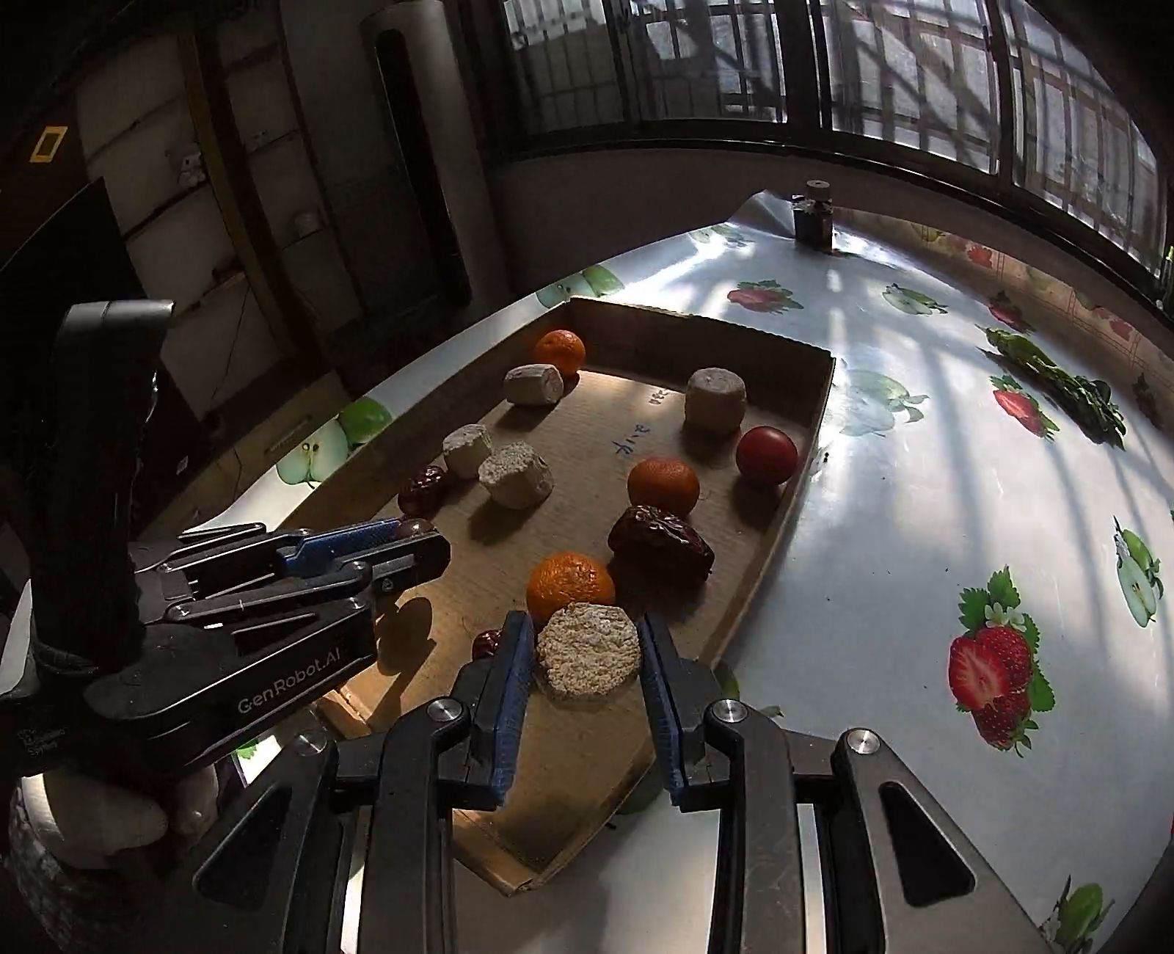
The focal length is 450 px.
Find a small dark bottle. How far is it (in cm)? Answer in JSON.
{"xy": [813, 217], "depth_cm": 44.2}
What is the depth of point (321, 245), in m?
1.354
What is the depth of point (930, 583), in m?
0.159
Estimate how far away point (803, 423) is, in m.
0.237
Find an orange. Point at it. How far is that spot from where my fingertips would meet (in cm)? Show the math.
Where the fingertips would meet: at (583, 630), depth ~ 12.9 cm
Orange: at (571, 580), depth ~ 16.0 cm
Forward = object depth - fingertip depth = 16.0 - 12.9 = 3.1 cm
Right of the fingertips ~ -0.4 cm
Down from the fingertips ~ -1.0 cm
Total distance = sqrt(forward**2 + right**2 + down**2) = sqrt(3.1**2 + (-0.4)**2 + (-1.0)**2) = 3.3 cm
